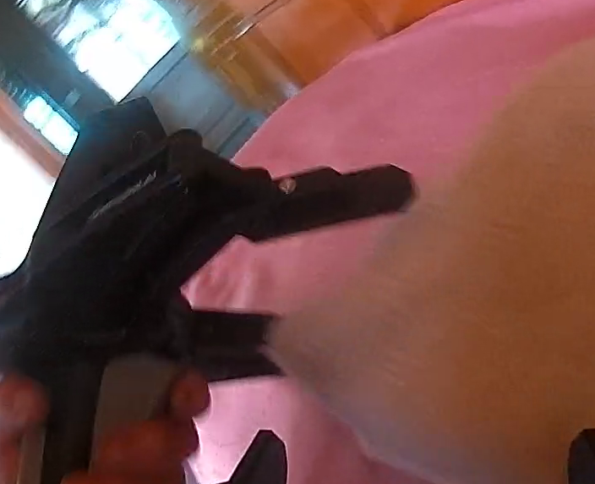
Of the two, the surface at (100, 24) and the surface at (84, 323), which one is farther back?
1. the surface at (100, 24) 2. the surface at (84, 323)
1. the surface at (100, 24)
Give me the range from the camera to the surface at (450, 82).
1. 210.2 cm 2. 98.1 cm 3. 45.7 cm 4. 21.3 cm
3. 45.7 cm
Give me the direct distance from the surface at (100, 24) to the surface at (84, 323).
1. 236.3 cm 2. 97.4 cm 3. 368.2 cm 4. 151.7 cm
3. 368.2 cm
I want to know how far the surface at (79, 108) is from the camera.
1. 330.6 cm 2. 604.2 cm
1. 330.6 cm
